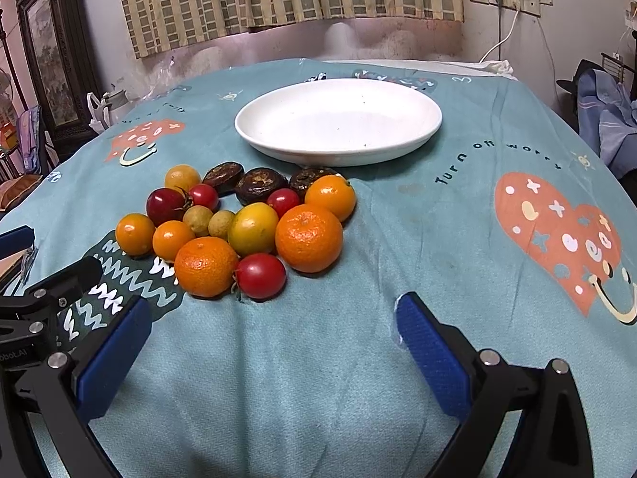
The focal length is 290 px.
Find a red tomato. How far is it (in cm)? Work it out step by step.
Location: (262, 276)
Opposite edges: (238, 282), (286, 270)
Apparent span = sqrt((286 - 238)^2 + (282 - 270)^2) = 49 px
Physical span ≈ 3.1 cm
Distance from the camera = focal length * physical span / apparent span = 290 * 3.1 / 49 = 18.3 cm
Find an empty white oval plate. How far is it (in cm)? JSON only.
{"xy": [337, 120], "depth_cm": 37.6}
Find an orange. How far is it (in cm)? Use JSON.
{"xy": [206, 266], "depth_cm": 18.2}
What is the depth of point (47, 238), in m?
0.29
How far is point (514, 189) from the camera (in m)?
0.19
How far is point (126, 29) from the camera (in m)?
1.20
